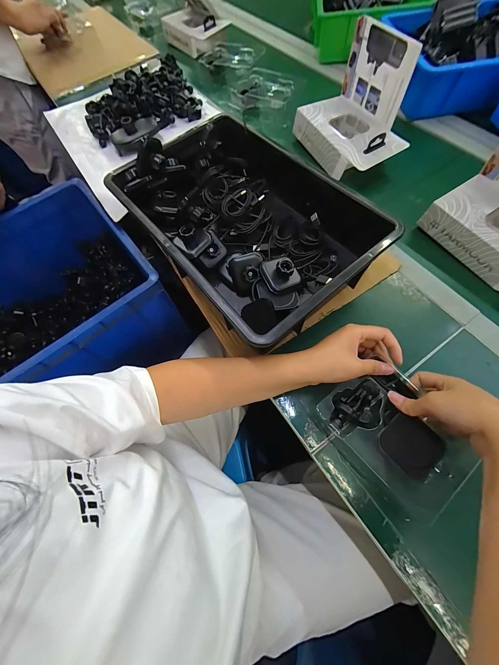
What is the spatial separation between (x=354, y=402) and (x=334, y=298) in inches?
6.63

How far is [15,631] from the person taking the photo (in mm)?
141

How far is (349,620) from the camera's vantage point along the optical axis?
1.200 ft

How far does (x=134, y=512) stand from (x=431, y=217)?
589mm

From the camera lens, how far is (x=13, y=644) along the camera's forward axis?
5.43 inches

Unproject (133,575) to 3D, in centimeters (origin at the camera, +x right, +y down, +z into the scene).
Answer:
(-8.8, 18.5, 18.9)

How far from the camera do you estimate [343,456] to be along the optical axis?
1.038 ft

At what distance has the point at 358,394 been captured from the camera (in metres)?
0.320

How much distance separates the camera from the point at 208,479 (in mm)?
374

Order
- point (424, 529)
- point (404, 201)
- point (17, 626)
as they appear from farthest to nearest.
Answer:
point (404, 201), point (424, 529), point (17, 626)

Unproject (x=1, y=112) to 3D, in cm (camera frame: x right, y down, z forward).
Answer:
(-80.1, -71.3, 80.2)

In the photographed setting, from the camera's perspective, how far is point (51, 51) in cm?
87.6

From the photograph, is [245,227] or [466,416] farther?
[245,227]

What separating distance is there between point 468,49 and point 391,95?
267 mm

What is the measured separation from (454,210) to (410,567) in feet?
1.646

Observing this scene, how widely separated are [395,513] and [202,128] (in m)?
0.676

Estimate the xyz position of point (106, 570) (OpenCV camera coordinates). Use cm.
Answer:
(-10.5, 17.5, 18.2)

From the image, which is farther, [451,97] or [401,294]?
[451,97]

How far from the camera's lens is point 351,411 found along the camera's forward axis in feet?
1.019

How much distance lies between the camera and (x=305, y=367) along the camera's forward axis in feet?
0.985

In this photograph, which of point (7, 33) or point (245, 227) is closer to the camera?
point (245, 227)

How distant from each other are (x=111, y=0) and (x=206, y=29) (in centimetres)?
77.4

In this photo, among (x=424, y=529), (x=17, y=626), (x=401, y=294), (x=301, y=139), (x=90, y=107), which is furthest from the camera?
(x=90, y=107)
